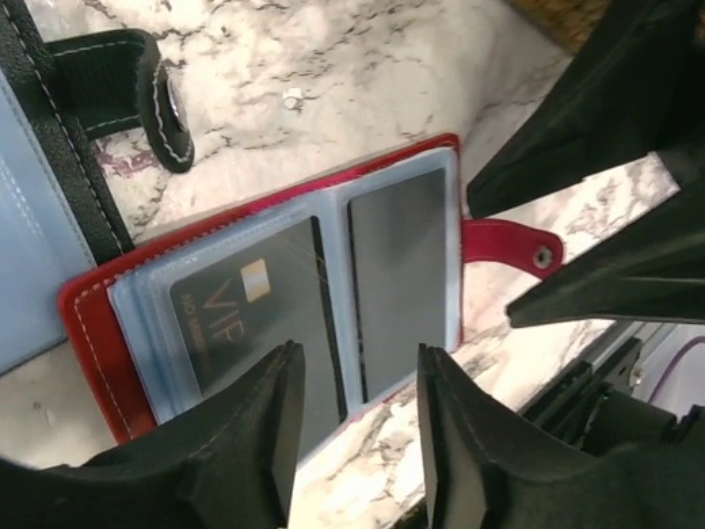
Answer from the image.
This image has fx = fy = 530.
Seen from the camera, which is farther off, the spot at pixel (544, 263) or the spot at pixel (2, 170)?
spot at pixel (544, 263)
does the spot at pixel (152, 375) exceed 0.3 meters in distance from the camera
no
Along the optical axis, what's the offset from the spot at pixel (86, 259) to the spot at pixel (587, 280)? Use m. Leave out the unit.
0.030
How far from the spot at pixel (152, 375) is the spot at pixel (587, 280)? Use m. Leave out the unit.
0.128
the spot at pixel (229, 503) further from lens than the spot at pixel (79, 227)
no
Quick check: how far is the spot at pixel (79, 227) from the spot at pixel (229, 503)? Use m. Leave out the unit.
0.077
